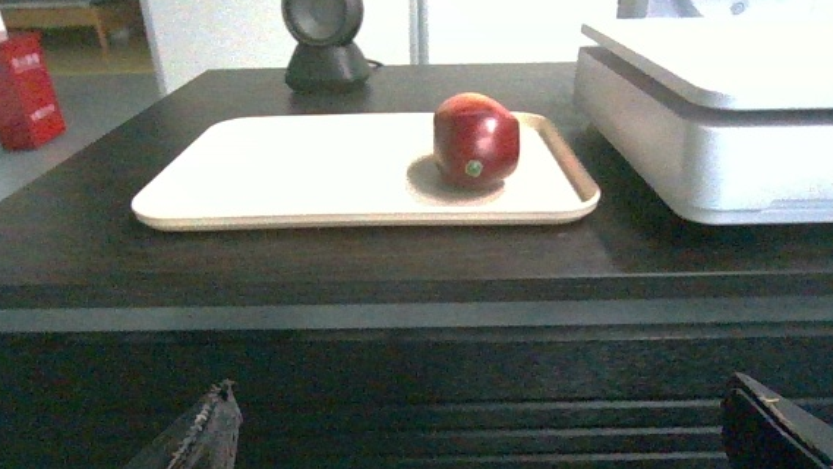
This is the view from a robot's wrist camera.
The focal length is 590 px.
[request] If the scale at (747, 119) were shoved to the left across the picture, would it head toward the edge or the middle?
[reply] the middle
[request] If the robot kept only the right half of the image, would the scale at (747, 119) still be visible?
[reply] yes
